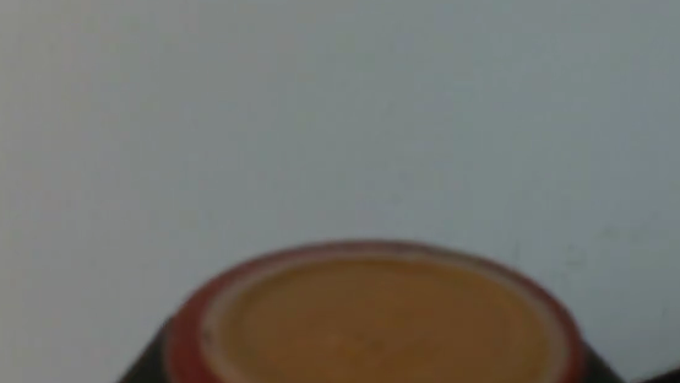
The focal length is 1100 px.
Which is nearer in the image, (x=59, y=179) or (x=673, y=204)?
(x=59, y=179)

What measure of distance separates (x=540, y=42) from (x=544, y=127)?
2.1cm

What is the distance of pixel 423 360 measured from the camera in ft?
0.29

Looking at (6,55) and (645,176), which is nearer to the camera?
(6,55)

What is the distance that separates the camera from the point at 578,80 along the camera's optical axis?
0.882ft

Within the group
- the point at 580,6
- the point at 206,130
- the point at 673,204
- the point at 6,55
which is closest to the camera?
the point at 6,55

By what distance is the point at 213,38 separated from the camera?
0.732 feet

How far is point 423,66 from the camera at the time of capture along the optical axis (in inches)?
9.75

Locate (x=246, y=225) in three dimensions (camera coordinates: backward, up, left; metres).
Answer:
(-0.241, -0.007, 0.020)

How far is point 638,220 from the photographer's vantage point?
293mm

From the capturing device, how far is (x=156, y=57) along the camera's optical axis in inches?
8.63

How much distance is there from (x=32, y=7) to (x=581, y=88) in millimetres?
134

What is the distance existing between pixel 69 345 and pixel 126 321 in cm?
1.3

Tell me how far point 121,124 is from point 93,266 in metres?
0.03

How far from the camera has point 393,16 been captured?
240mm

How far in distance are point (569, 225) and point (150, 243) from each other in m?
0.11

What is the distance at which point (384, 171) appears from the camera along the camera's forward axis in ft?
0.83

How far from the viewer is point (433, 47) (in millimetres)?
247

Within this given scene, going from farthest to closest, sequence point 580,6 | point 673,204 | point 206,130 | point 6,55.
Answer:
point 673,204
point 580,6
point 206,130
point 6,55

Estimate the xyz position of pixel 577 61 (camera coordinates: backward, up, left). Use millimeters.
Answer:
(-267, 31, -58)

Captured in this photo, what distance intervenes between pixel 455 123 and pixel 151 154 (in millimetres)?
73

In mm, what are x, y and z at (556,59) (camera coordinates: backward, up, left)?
(-264, 32, -52)

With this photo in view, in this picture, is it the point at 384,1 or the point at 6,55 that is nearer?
the point at 6,55
